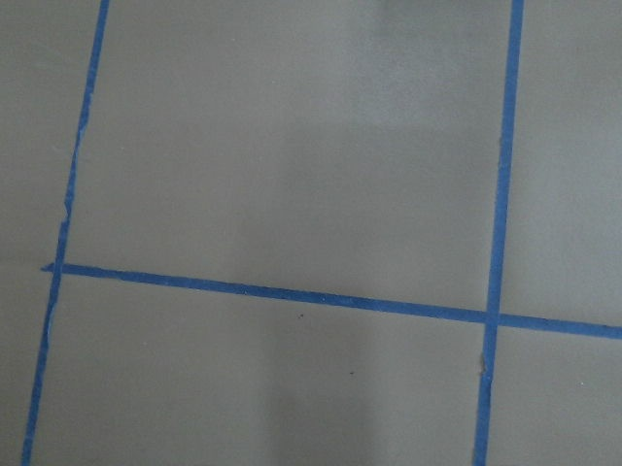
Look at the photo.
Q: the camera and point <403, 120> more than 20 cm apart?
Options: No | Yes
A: Yes
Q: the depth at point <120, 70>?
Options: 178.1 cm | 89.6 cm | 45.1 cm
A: 45.1 cm
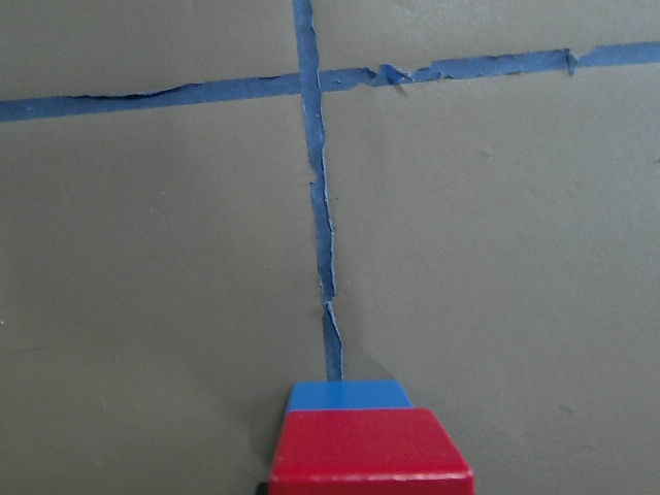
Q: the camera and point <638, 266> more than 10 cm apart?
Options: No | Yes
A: Yes
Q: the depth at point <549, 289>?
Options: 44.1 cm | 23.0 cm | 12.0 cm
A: 23.0 cm
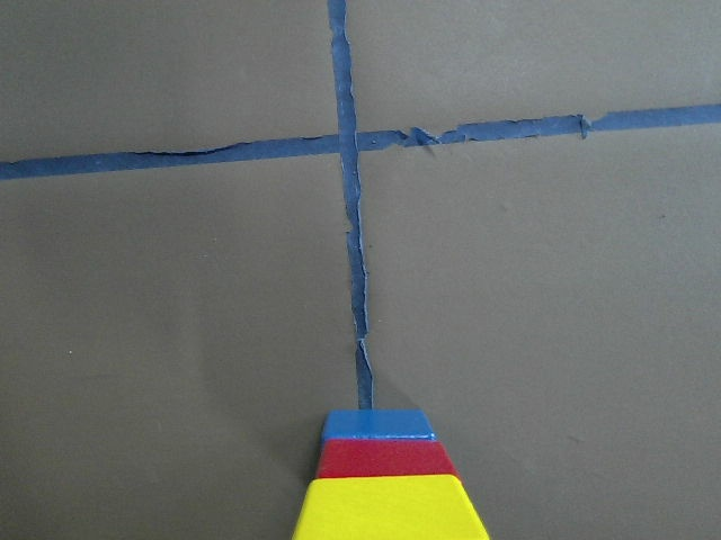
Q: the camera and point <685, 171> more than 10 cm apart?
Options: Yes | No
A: Yes
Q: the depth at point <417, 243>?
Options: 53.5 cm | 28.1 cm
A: 28.1 cm
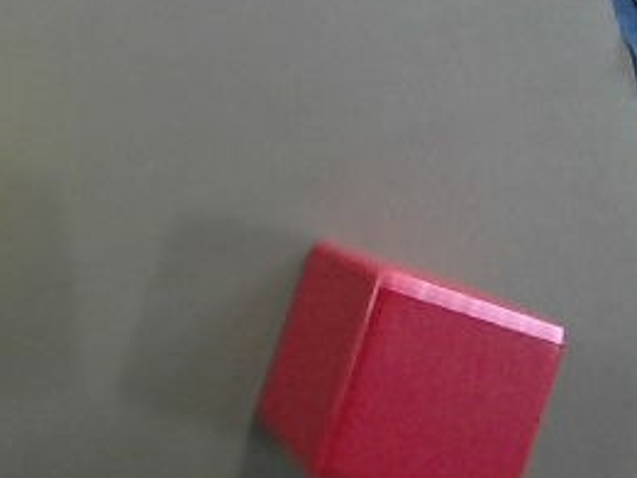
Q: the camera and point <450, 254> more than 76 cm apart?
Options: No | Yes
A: No
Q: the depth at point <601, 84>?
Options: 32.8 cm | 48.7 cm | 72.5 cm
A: 32.8 cm
